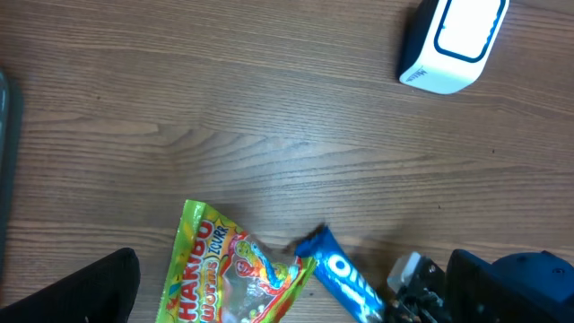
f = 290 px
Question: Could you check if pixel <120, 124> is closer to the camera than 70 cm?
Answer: yes

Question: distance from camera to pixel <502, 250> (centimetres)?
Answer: Roughly 43.4 cm from the viewpoint.

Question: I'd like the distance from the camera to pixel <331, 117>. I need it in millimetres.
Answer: Its depth is about 390 mm.

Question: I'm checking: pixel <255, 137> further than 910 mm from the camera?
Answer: no

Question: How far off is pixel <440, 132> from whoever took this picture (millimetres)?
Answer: The camera is 421 mm from pixel <440, 132>.

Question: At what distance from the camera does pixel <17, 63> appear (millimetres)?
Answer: Depth: 323 mm.

